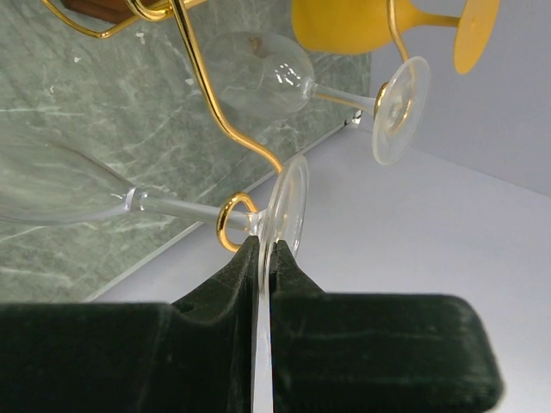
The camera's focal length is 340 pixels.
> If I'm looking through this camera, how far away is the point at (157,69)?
About 37.2 cm.
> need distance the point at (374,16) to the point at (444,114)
About 35.8 cm.
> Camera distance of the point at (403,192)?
About 57.9 cm.
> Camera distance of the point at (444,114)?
About 59.3 cm.
